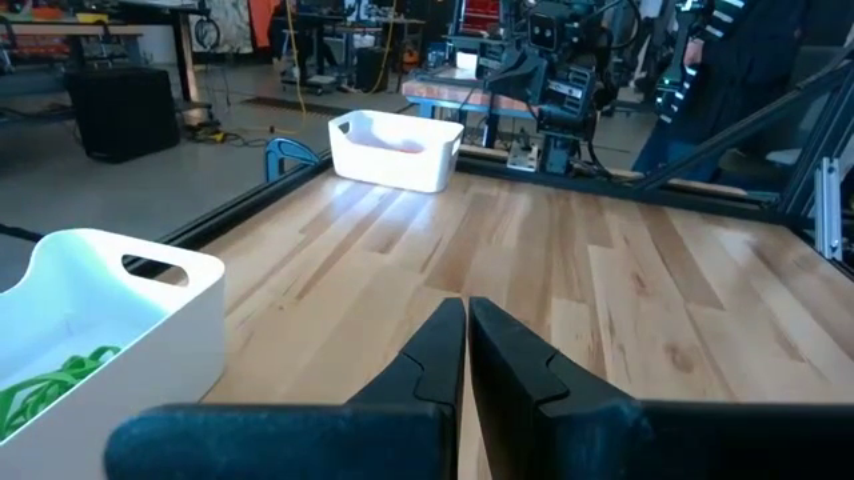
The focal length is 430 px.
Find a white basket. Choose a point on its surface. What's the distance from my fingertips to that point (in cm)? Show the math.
Where the fingertips would meet: pixel (469, 319), depth ≈ 11.0 cm
White basket: pixel (371, 134), depth ≈ 77.5 cm
Ahead = object depth - fingertip depth = 77.5 - 11.0 = 66.5 cm
Right of the fingertips ≈ -11.4 cm
Down from the fingertips ≈ -21.6 cm
Straight-line distance = √(ahead² + right² + down²) = √(66.5² + (-11.4)² + (-21.6)²) = 70.8 cm
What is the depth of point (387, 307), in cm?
39.4
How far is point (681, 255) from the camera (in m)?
0.543
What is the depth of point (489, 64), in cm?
61.8
